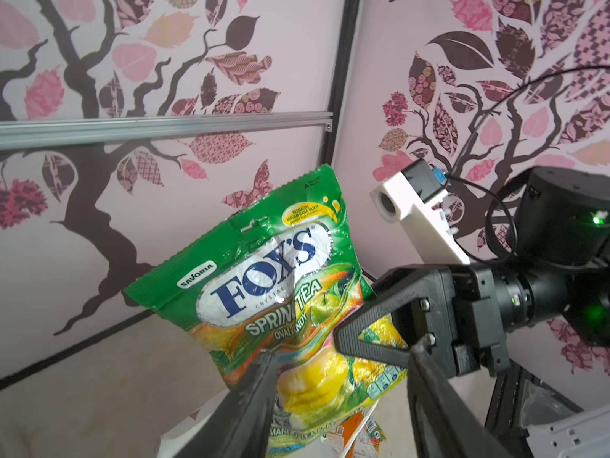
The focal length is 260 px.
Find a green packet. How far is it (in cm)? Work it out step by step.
Position in the image: (262, 285)
Endpoints: (223, 221), (343, 419)
Span in pixels = sqrt((343 - 223)**2 + (419 - 221)**2) = 232 px
Physical span ~ 14.2 cm
Distance = focal length * physical span / span in pixels = 260 * 14.2 / 232 = 15.9 cm
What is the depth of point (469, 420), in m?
0.06
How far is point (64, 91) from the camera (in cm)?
39.7
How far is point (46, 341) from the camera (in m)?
0.52
